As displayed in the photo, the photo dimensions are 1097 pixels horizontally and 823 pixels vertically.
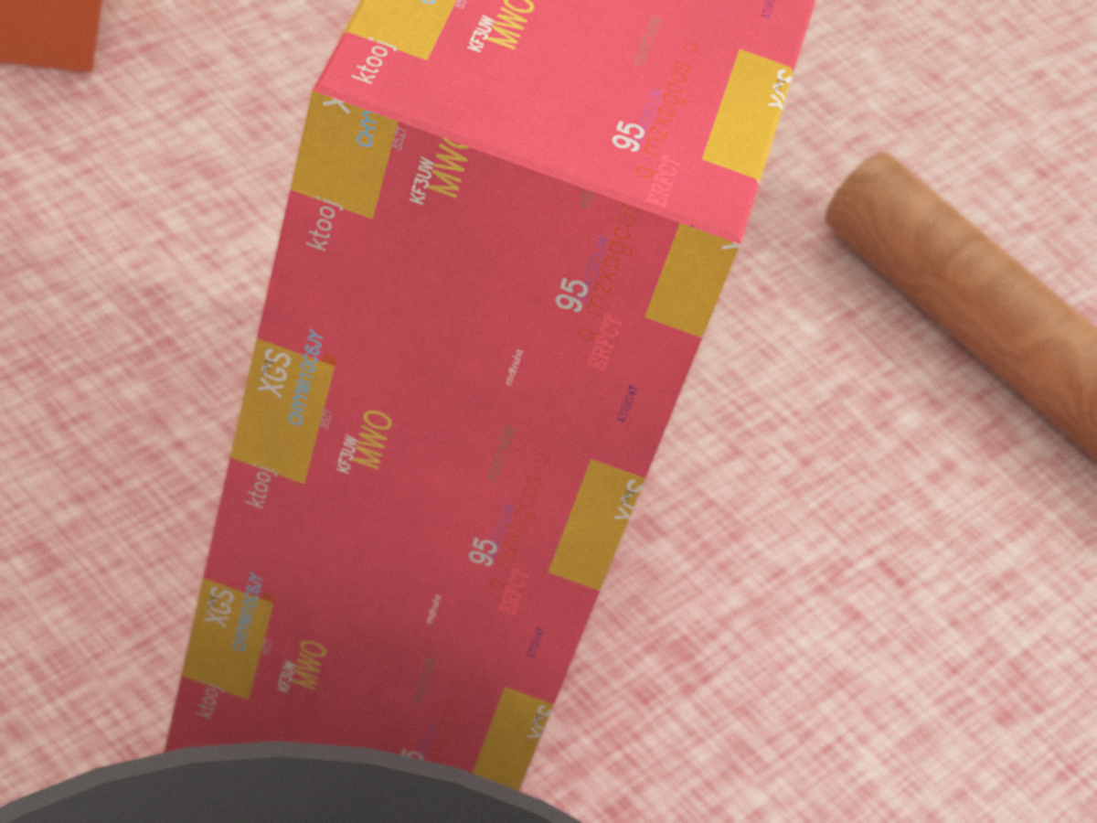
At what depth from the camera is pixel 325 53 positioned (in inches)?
26.72

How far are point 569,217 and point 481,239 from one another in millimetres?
15

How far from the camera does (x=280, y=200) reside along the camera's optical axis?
0.64 m

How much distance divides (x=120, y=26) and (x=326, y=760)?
30.9cm

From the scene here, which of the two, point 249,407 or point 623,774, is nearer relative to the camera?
point 249,407

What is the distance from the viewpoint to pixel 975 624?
0.59 metres

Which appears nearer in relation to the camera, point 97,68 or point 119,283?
point 119,283

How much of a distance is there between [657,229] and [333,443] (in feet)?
0.25

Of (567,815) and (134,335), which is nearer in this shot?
(567,815)

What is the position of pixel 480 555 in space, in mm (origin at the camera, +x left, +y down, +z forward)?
(11, 24, 419)

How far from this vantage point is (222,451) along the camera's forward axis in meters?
0.58

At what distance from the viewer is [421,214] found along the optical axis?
372mm

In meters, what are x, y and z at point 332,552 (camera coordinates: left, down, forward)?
(0.036, 0.024, 0.427)

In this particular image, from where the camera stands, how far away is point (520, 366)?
0.39m

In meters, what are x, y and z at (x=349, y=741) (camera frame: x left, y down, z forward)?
(0.036, 0.060, 0.461)

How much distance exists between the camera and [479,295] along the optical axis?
1.246ft

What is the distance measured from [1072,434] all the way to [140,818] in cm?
30.5

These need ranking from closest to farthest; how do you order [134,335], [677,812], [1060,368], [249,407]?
[249,407]
[677,812]
[134,335]
[1060,368]

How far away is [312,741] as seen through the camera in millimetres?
464

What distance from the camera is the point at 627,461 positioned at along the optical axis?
15.57 inches

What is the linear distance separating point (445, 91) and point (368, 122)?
1.3cm

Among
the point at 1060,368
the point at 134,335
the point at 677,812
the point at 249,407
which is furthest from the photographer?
the point at 1060,368
